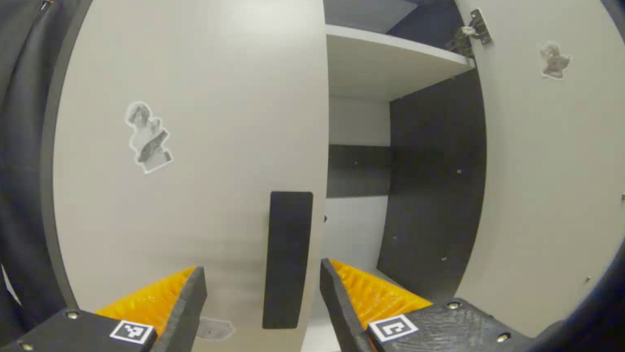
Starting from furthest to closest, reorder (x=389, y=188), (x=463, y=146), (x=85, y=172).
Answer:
(x=389, y=188), (x=463, y=146), (x=85, y=172)

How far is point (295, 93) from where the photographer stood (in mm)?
223

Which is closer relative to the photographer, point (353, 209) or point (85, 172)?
point (85, 172)

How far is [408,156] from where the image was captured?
53.7cm

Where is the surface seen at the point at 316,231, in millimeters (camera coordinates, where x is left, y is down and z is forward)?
(-5, 58, 235)

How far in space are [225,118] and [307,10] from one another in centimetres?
15.7

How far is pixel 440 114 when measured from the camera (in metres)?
0.423

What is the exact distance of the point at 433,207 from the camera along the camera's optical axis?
45.6cm

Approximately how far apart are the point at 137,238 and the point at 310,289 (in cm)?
17.0

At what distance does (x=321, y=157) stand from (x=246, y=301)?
0.175 meters

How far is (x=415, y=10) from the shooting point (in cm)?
41.1

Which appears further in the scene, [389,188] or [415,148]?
[389,188]

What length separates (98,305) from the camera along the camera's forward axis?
0.187 metres

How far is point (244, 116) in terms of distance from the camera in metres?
0.213

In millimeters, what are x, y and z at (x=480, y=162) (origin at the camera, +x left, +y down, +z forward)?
(-254, -11, 335)

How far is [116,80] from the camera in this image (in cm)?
17.6

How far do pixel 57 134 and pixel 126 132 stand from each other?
0.288ft

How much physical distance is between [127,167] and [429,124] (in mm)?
482

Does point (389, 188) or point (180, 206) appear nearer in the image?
point (180, 206)

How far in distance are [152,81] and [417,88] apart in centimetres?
45.9

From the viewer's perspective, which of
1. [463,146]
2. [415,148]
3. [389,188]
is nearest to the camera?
[463,146]

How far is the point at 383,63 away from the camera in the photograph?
34.4cm

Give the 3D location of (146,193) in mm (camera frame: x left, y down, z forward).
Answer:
(142, 22, 195)
